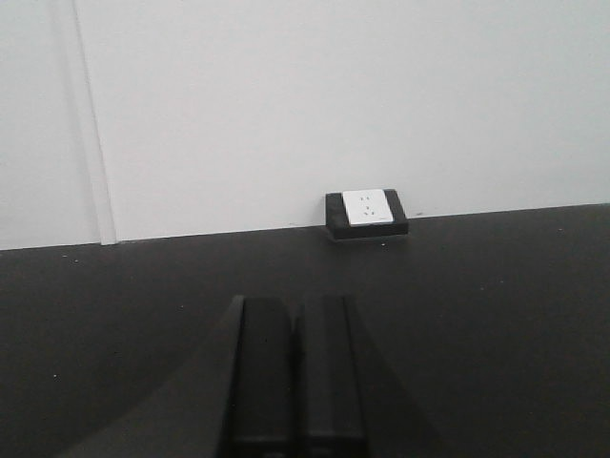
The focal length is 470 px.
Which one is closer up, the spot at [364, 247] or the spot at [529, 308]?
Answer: the spot at [529, 308]
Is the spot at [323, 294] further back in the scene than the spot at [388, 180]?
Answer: no
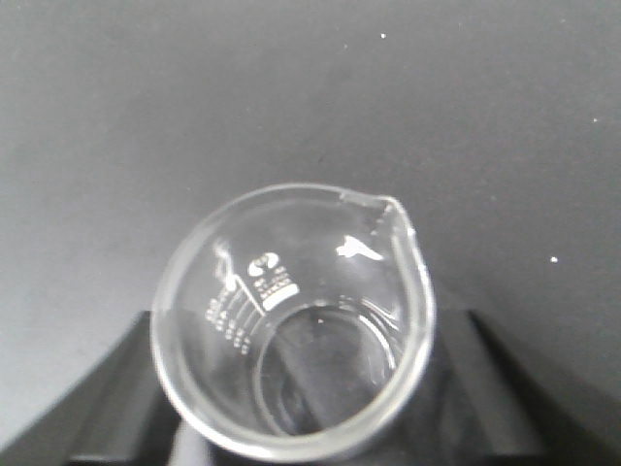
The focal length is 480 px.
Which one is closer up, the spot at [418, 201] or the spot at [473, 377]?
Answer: the spot at [473, 377]
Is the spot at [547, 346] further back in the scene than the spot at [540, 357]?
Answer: yes
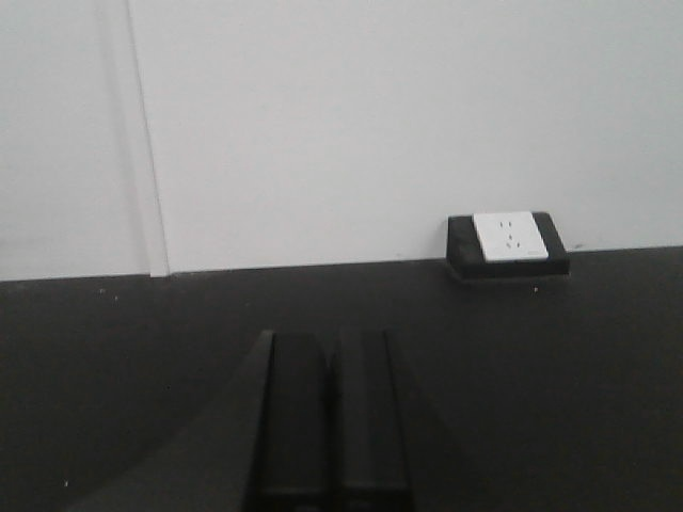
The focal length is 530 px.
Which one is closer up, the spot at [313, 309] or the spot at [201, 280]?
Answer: the spot at [313, 309]
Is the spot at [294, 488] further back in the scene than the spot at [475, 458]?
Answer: no
